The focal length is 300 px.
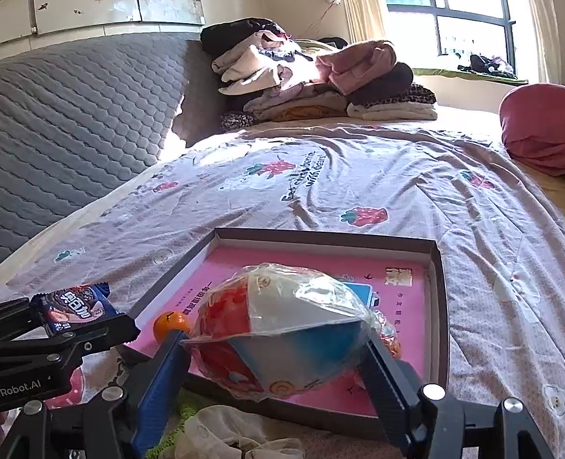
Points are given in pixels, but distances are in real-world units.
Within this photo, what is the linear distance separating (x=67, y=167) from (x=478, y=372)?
99.4cm

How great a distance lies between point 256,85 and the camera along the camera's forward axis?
3.986 ft

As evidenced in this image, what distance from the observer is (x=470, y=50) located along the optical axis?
2.335m

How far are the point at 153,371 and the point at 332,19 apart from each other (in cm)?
290.2

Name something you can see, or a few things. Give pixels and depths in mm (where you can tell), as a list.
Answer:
- grey padded headboard (12, 136)
- white drawstring pouch (229, 454): 128 mm

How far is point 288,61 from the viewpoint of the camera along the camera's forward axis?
1274 millimetres

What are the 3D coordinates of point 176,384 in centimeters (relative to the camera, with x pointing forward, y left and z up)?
(9.1, 3.8, -5.5)

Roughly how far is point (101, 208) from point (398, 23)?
11.020 feet

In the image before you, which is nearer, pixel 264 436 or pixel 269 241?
pixel 264 436

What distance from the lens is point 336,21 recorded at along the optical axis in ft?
7.097

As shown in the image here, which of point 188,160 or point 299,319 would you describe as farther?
point 188,160

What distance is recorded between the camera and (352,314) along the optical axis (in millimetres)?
93

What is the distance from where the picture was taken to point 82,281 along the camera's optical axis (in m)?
0.389

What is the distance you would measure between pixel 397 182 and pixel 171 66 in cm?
110.3

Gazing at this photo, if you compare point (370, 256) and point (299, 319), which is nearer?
point (299, 319)

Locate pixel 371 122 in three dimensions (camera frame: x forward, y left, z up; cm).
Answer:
(107.0, -34.7, 42.4)

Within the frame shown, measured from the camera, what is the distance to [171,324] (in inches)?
10.13

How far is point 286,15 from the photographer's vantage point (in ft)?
7.402
